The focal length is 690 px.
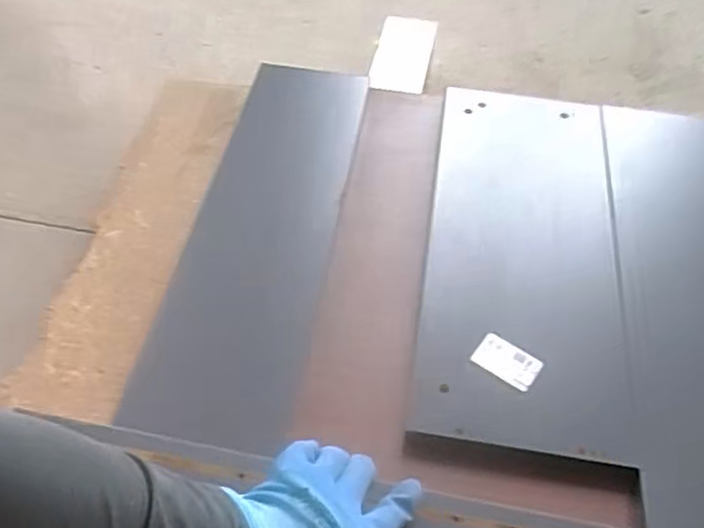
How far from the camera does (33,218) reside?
0.94 m

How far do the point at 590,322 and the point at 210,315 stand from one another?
41.2 centimetres

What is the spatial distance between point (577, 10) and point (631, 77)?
0.695 ft

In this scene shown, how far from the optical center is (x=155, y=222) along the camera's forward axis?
0.84 metres

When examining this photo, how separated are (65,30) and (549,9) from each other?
0.94 metres

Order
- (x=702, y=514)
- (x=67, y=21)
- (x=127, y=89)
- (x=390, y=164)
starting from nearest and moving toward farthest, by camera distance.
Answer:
1. (x=702, y=514)
2. (x=390, y=164)
3. (x=127, y=89)
4. (x=67, y=21)

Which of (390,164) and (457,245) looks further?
(390,164)

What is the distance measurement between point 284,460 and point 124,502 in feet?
0.53

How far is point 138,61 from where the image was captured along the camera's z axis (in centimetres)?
119.4

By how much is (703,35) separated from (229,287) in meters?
1.16

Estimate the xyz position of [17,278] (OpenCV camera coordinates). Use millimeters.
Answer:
(-444, 19, 923)

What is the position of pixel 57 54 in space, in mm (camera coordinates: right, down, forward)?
(-517, -368, 1222)

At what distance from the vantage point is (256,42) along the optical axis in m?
1.22

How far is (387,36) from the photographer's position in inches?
45.64

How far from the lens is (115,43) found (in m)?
1.24

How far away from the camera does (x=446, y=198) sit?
844 mm

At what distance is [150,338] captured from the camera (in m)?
0.74

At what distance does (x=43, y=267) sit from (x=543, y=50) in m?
0.95

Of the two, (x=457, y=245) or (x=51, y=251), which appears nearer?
(x=457, y=245)

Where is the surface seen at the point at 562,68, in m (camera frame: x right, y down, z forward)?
(0.387, -0.361, 1.278)

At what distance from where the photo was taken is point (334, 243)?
0.81 meters

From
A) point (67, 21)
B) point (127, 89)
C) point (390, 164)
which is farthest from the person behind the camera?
point (67, 21)

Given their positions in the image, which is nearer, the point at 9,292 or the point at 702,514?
the point at 702,514
